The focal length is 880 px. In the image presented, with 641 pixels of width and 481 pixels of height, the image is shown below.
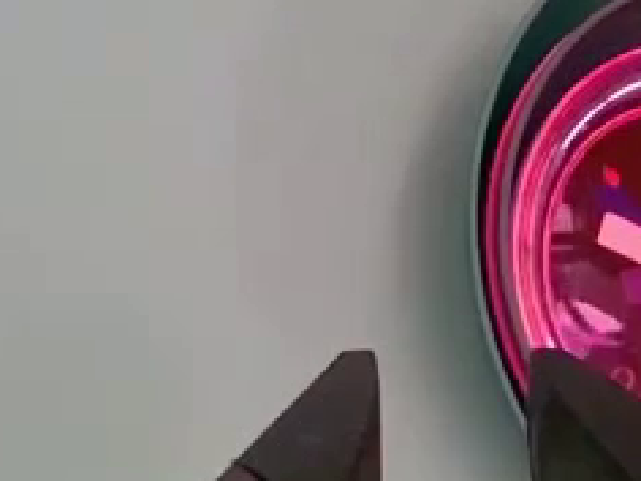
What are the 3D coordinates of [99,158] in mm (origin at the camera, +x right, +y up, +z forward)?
(-70, 26, 284)

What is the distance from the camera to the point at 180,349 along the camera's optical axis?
280 mm

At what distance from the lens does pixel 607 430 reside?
0.081 m

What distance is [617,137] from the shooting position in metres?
0.307

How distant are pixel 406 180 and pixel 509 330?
65 millimetres

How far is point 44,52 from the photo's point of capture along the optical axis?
11.27 inches

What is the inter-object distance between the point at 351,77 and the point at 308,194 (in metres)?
0.046

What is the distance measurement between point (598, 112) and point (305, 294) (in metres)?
0.119

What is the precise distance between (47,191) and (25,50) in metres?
0.046

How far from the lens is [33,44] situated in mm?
286

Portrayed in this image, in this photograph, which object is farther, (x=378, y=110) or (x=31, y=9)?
(x=378, y=110)

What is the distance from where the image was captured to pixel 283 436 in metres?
0.081

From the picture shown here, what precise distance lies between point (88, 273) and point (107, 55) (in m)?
0.071

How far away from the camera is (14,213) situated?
27.5 centimetres

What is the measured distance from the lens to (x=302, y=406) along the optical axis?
0.289 feet

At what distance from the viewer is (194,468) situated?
0.274 metres

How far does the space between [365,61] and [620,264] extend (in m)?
0.114

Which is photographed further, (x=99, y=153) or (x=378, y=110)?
(x=378, y=110)

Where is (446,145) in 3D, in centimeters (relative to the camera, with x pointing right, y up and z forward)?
(4.6, 3.4, 31.7)

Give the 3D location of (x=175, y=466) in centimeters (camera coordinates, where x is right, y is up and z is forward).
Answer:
(-4.4, -6.9, 27.3)

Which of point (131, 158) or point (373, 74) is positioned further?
point (373, 74)
